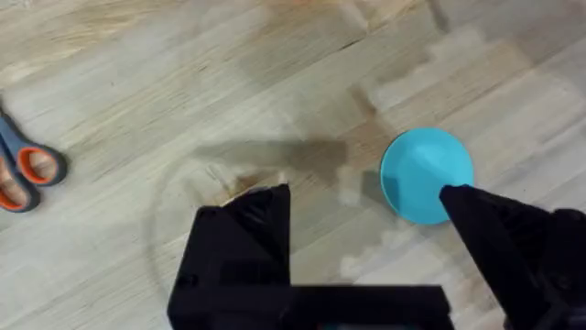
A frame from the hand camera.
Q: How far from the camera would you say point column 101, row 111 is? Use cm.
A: about 37.5 centimeters
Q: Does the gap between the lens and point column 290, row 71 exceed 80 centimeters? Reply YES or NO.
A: NO
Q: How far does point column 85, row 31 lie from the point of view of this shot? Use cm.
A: about 37.8 centimeters
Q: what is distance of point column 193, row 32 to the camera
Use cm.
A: about 38.8 centimeters
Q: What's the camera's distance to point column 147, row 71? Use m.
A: about 0.382 meters
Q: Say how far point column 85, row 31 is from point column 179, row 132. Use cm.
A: about 15.5 centimeters
